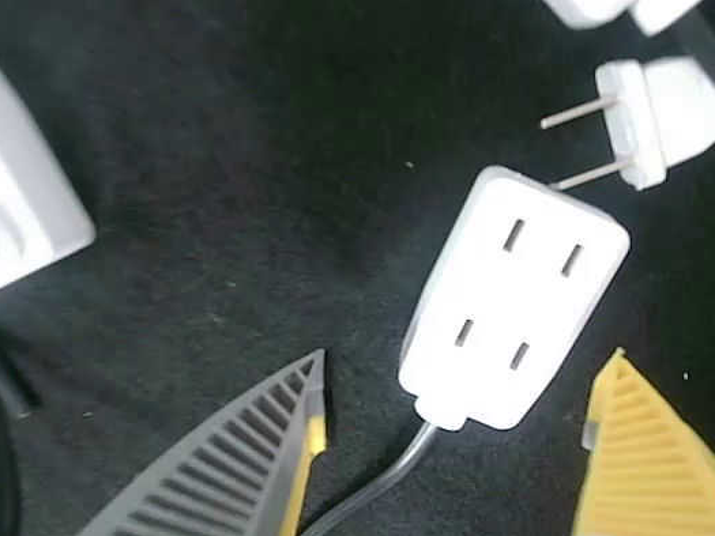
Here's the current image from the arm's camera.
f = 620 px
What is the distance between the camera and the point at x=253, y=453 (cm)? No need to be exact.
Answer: The point at x=253, y=453 sits about 10 centimeters away.
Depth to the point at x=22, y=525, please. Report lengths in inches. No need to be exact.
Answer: Maybe 7 inches.
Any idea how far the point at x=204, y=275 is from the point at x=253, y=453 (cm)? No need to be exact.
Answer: roughly 6 centimeters
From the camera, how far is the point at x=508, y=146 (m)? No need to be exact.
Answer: I'd estimate 0.13 meters.
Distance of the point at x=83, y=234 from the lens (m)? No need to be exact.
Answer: The depth is 0.14 meters.
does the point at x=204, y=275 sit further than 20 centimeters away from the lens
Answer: No.
